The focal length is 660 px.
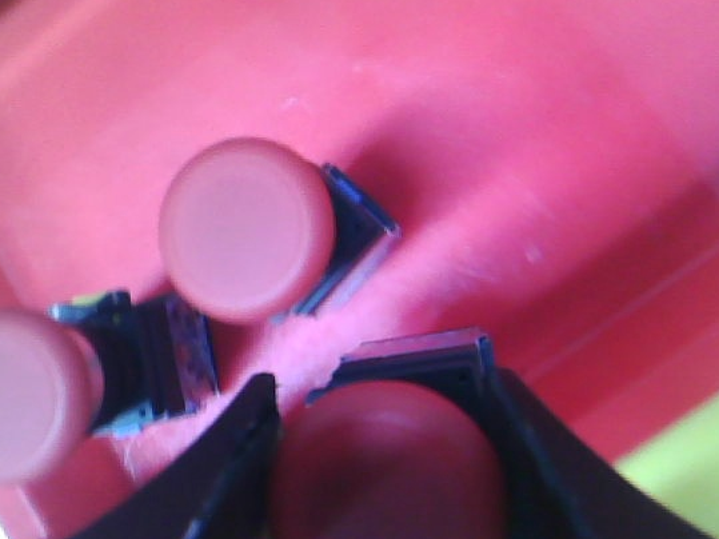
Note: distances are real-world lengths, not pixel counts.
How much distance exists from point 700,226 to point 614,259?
25 millimetres

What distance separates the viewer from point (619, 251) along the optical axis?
19.2 centimetres

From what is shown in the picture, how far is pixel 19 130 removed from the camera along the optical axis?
0.236 m

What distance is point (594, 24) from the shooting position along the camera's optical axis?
194mm

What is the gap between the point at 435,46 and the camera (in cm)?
20.4

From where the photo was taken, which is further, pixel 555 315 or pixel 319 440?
pixel 555 315

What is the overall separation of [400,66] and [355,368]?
0.121m

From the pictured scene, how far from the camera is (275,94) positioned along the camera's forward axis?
216 mm

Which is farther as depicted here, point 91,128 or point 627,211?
point 91,128

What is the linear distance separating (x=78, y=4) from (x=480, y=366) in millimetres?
201

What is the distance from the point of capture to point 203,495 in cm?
7.8

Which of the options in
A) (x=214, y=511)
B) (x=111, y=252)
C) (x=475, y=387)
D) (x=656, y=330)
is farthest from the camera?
(x=111, y=252)

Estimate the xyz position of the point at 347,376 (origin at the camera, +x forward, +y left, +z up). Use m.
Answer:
(0.118, 0.002, -0.019)

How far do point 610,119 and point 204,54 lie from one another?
133 mm

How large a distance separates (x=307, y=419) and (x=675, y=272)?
0.135 m

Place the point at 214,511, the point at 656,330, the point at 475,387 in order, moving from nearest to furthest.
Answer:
1. the point at 214,511
2. the point at 475,387
3. the point at 656,330

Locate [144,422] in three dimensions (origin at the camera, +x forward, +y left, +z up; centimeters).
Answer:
(18.2, 5.8, -4.1)

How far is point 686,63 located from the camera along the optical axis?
0.617 ft

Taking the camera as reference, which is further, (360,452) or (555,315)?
(555,315)

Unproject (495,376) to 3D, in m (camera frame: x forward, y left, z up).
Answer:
(0.112, -0.023, -0.018)

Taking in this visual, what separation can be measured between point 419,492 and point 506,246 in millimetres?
120

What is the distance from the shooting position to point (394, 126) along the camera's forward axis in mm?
207

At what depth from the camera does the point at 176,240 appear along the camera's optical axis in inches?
5.48
